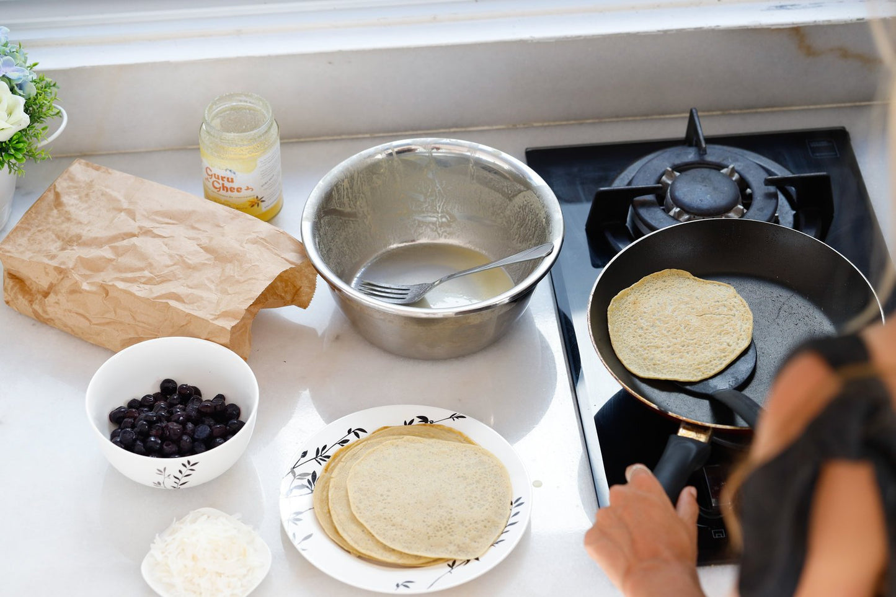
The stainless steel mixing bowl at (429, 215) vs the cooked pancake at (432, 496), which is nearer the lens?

The cooked pancake

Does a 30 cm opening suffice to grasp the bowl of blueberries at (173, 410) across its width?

Yes

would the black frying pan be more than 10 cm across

Yes

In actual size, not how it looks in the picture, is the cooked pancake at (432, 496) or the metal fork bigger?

The metal fork

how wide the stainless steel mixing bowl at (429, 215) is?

Around 24.7 cm

